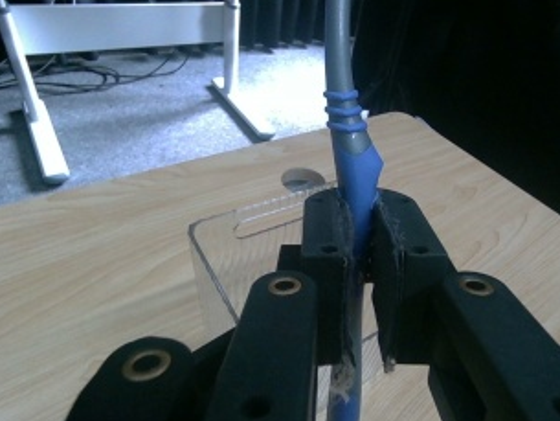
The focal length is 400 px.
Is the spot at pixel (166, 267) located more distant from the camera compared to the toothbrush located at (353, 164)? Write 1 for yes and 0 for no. 1
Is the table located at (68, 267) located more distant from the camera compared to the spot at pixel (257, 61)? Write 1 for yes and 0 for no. 0
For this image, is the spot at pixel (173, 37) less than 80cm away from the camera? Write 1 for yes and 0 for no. 0
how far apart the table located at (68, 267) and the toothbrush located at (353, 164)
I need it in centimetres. 30.0cm.
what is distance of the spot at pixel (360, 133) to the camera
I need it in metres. 0.092m.
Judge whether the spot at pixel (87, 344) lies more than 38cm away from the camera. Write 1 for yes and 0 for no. 0
